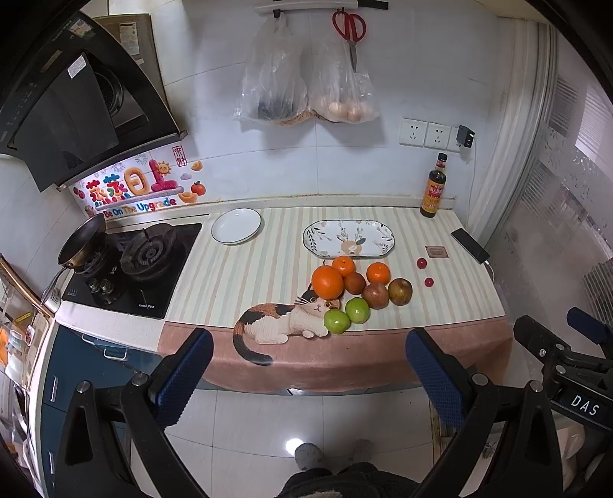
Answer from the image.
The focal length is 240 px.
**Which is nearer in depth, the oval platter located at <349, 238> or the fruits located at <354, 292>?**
the fruits

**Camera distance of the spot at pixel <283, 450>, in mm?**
about 893 mm

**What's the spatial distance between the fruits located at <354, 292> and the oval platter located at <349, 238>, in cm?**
about 20.8 cm

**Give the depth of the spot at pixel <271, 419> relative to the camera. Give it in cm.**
about 100.7 cm

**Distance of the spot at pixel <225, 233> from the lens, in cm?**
about 76.4 cm

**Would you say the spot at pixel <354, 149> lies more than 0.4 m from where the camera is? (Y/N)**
Y

